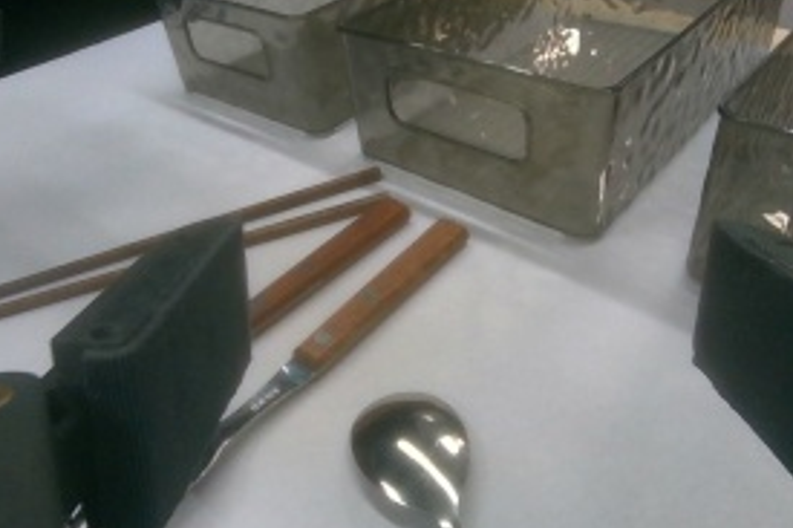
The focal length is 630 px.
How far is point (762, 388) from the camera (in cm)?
7.2
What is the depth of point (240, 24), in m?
0.374
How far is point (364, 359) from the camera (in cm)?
24.3
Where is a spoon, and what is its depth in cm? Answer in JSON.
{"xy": [410, 457], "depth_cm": 20.2}
